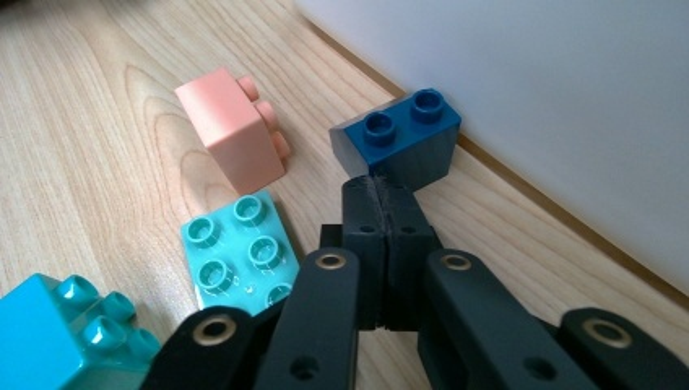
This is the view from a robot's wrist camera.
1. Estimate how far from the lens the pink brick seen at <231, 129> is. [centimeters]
10.7 cm
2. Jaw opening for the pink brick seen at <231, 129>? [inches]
1.0 in
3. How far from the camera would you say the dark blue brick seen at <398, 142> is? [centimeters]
9.4 cm
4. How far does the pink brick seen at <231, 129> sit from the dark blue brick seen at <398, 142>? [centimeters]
5.1 cm
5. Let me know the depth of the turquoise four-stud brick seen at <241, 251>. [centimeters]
11.0 cm
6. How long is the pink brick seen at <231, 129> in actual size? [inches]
1.7 in
